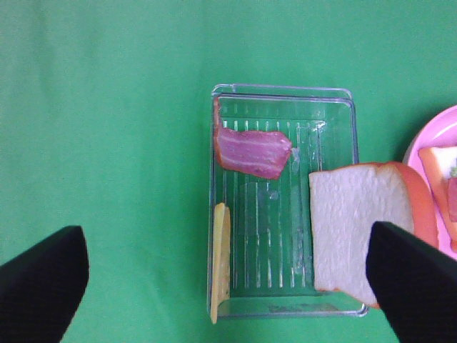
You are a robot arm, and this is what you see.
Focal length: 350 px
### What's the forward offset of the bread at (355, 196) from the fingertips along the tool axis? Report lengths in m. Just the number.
0.148

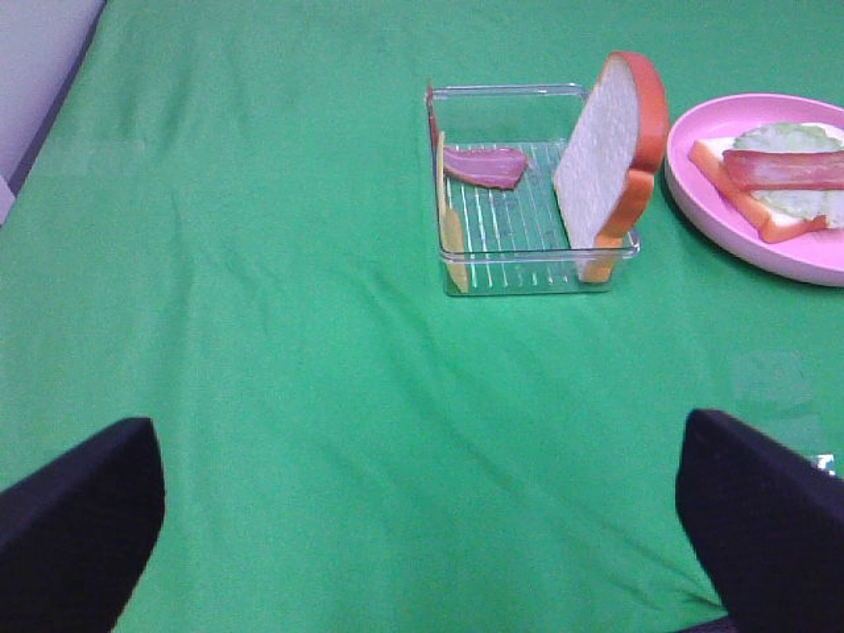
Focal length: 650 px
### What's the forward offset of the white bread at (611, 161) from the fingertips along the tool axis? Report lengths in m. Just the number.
0.318

